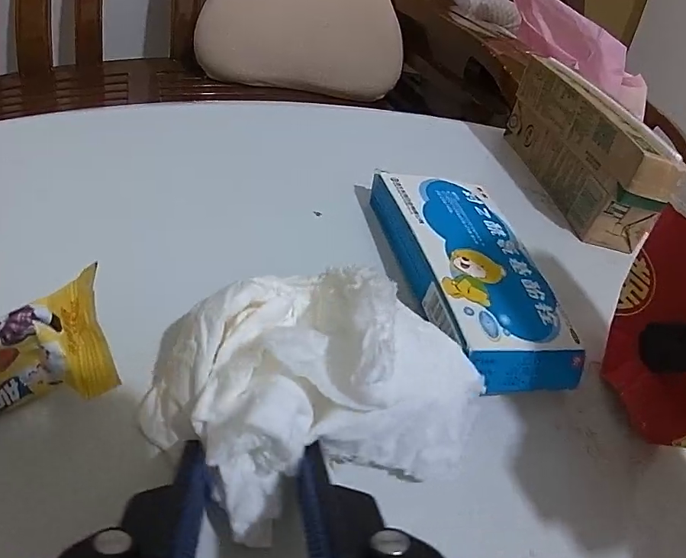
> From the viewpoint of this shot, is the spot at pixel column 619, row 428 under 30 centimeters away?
Yes.
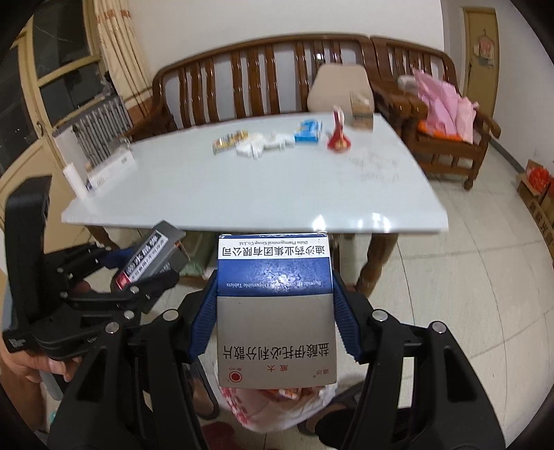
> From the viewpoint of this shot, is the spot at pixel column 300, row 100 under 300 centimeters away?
Yes.
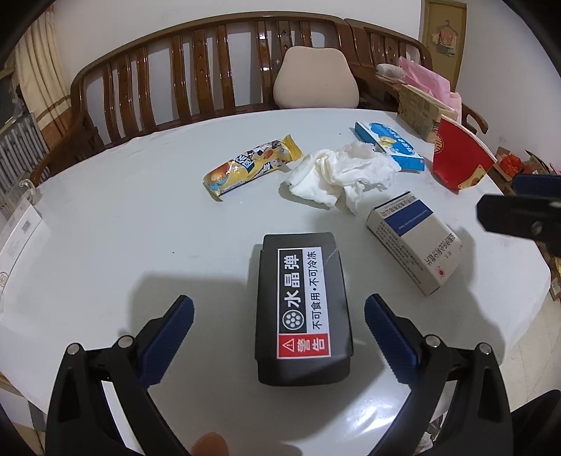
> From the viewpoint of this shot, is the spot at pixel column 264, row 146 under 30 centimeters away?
Yes.
